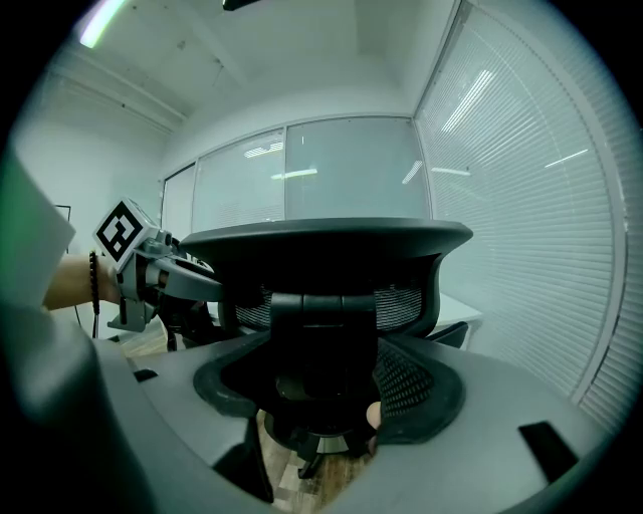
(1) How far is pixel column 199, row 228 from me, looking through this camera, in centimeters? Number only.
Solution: 146
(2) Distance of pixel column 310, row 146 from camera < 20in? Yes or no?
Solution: no
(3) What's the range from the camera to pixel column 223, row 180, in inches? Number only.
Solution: 55
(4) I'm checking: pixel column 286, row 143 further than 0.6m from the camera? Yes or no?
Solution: yes
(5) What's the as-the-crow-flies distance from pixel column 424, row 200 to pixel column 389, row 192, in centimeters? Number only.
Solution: 32
